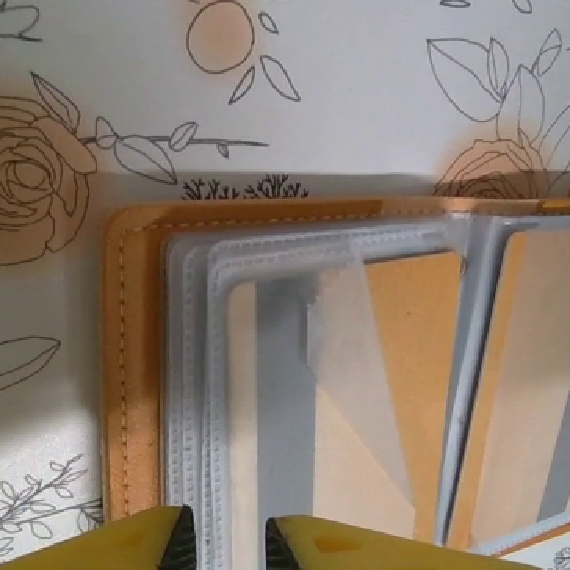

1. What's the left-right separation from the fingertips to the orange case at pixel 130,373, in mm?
22 mm left.
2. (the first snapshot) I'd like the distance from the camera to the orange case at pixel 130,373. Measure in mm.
106 mm.
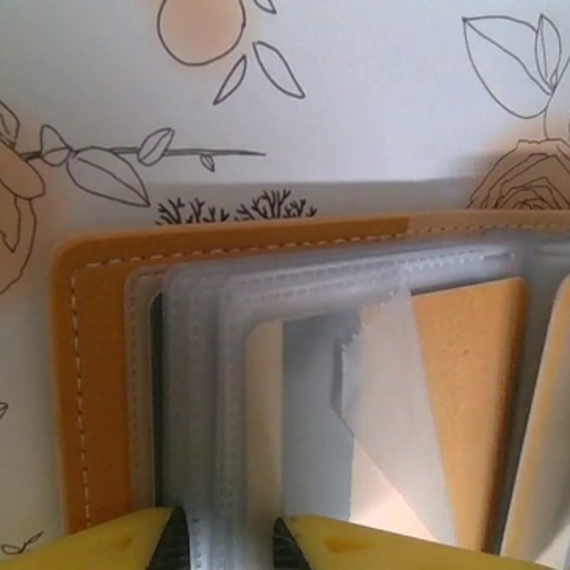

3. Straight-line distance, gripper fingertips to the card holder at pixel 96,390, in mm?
33 mm.
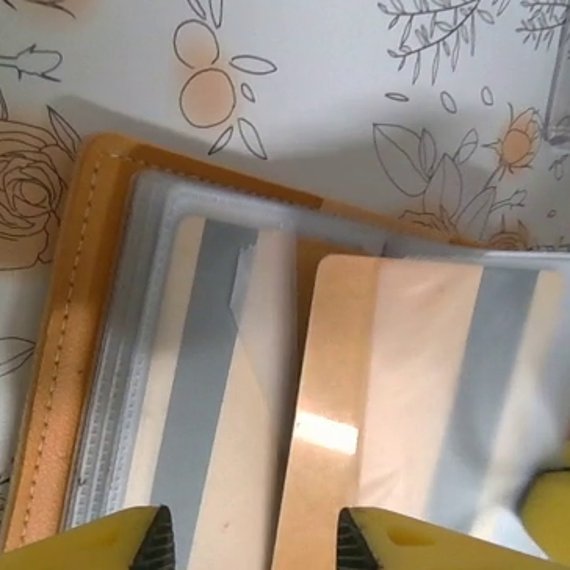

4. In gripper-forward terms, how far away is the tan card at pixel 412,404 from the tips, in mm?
41 mm.
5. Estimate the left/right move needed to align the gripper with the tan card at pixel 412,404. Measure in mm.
34 mm right.
